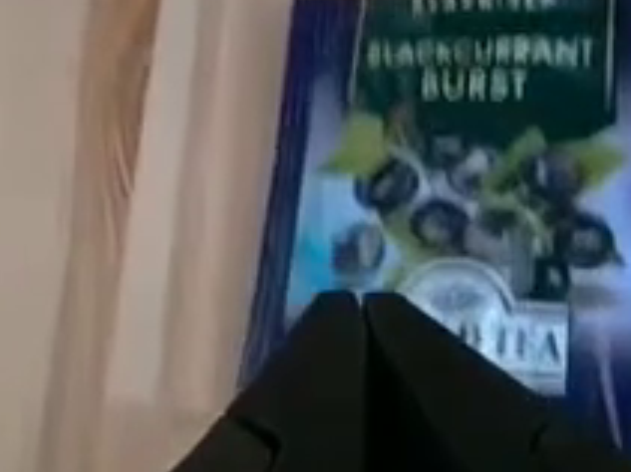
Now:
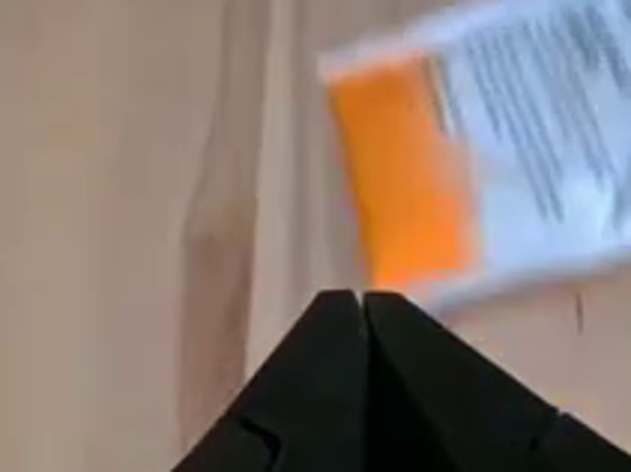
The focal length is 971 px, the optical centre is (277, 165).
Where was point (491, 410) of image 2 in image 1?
on the gripper
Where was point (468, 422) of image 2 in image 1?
on the gripper
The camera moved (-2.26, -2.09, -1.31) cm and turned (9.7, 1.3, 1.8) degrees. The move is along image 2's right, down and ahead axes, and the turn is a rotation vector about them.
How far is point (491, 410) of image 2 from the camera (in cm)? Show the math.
In image 1: it moves with the camera, so can't triangulate
Depth ≈ 7.4 cm
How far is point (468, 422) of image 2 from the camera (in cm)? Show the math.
In image 1: it moves with the camera, so can't triangulate
Depth ≈ 7.3 cm
